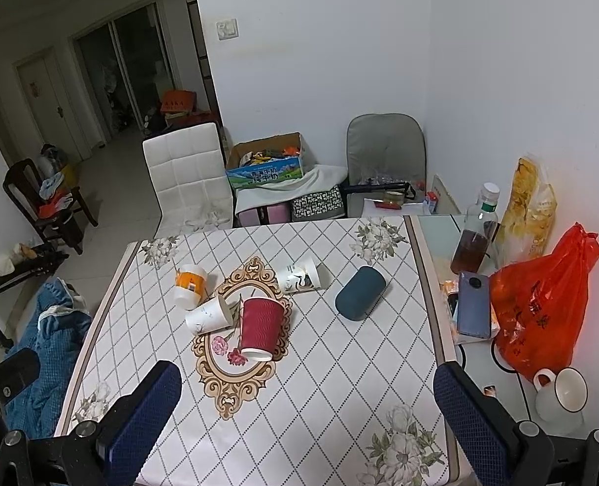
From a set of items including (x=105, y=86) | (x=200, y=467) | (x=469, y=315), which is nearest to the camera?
(x=200, y=467)

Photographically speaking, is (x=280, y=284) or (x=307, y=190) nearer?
(x=280, y=284)

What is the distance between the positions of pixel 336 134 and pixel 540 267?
116.7 centimetres

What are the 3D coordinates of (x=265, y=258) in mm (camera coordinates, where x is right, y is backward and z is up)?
(-88, -790, -39)

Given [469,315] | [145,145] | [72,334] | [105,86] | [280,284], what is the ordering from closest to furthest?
[469,315] < [280,284] < [72,334] < [145,145] < [105,86]

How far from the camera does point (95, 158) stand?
3736 mm

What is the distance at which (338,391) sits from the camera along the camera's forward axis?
0.51 metres

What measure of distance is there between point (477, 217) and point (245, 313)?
55.0 cm

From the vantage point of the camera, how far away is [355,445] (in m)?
0.43

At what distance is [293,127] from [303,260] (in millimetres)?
900

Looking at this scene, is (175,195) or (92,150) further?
(92,150)

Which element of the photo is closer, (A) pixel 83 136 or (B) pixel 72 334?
(B) pixel 72 334

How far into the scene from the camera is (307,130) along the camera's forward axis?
1430 millimetres

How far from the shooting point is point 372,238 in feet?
2.65

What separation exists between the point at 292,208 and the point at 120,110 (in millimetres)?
4282

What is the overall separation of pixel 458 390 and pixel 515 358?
57.6 centimetres

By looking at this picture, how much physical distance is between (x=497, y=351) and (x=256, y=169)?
1200 millimetres

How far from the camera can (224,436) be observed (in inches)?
18.19

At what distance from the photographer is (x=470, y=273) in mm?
605

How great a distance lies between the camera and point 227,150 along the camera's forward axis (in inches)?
58.41

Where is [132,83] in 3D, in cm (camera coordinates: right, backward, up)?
(-242.0, -348.7, 240.2)

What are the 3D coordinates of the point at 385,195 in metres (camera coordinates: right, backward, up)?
(0.411, -1.402, 0.233)

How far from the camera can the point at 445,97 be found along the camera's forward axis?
1.04 meters
